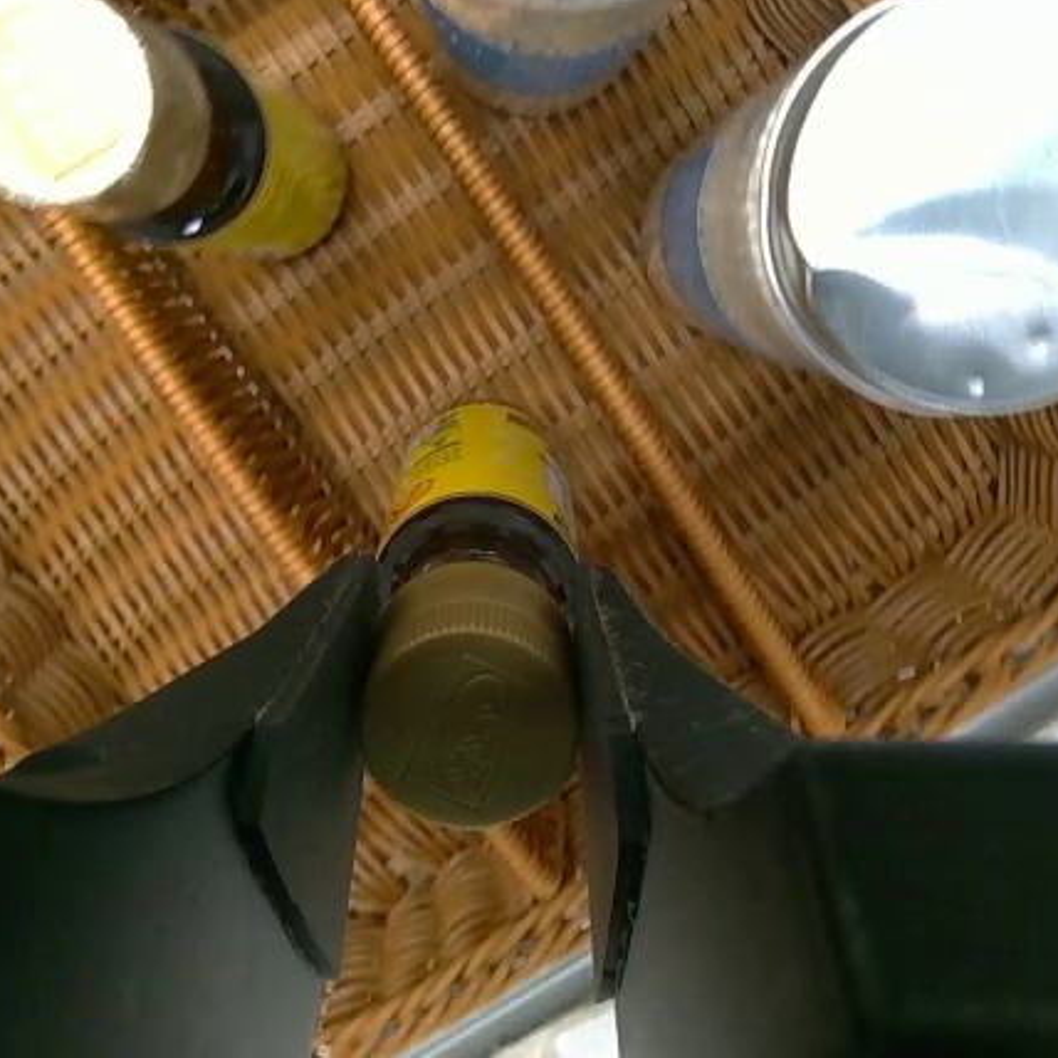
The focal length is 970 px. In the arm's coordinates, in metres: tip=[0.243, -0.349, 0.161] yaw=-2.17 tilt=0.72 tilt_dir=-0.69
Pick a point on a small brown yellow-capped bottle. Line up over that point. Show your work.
Small brown yellow-capped bottle: pixel (470, 693)
Spot straight below the gripper: (475, 583)
Error right in the picture ≈ -0.002 m
Error up in the picture ≈ -0.006 m
Picture right, in the arm's axes = (cos(yaw), sin(yaw)) = (cos(-2.17), sin(-2.17)) = (-0.564, -0.826)
Picture up, in the arm's axes = (-sin(yaw), cos(yaw)) = (0.826, -0.564)
Move = error right × picture right + error up × picture up = -0.002 × (-0.564, -0.826) + (-0.006) × (0.826, -0.564) = (-0.004, 0.005) m
New position = tip + move = (0.243, -0.349) + (-0.004, 0.005) = (0.239, -0.344) m
Length of the move = √((-0.004)² + 0.005²) = 0.006 m
Lined up already (within 0.02 m)? 0.006 < 0.02, so yes
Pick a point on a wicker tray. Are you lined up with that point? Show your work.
Wicker tray: pixel (53, 453)
Spot straight below the gripper: (475, 583)
Error right in the picture ≈ -0.120 m
Error up in the picture ≈ -0.001 m
Picture right, in the arm's axes = (cos(yaw), sin(yaw)) = (cos(-2.17), sin(-2.17)) = (-0.564, -0.826)
Picture up, in the arm's axes = (-sin(yaw), cos(yaw)) = (0.826, -0.564)
Move = error right × picture right + error up × picture up = -0.120 × (-0.564, -0.826) + (-0.001) × (0.826, -0.564) = (0.067, 0.100) m
New position = tip + move = (0.243, -0.349) + (0.067, 0.100) = (0.310, -0.249) m
Length of the move = √(0.067² + 0.100²) = 0.120 m
Lined up (within 0.02 m)? 0.120 ≥ 0.02, so no
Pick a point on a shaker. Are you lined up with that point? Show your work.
Shaker: pixel (955, 218)
Spot straight below the gripper: (475, 583)
Error right in the picture ≈ 0.063 m
Error up in the picture ≈ 0.054 m
Picture right, in the arm's axes = (cos(yaw), sin(yaw)) = (cos(-2.17), sin(-2.17)) = (-0.564, -0.826)
Picture up, in the arm's axes = (-sin(yaw), cos(yaw)) = (0.826, -0.564)
Move = error right × picture right + error up × picture up = 0.063 × (-0.564, -0.826) + 0.054 × (0.826, -0.564) = (0.009, -0.082) m
New position = tip + move = (0.243, -0.349) + (0.009, -0.082) = (0.252, -0.431) m
Length of the move = √(0.009² + (-0.082)²) = 0.082 m
Lined up (within 0.02 m)? 0.082 ≥ 0.02, so no
